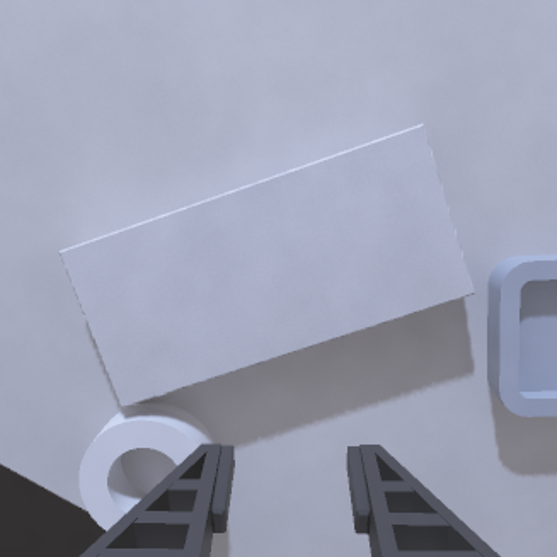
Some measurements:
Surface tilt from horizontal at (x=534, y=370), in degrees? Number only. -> 0
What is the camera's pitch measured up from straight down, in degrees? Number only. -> 10
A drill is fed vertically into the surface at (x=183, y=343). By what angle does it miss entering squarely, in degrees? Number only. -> 0
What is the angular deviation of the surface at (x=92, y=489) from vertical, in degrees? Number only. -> 90
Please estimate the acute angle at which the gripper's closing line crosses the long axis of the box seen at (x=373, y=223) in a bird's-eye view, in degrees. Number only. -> 19
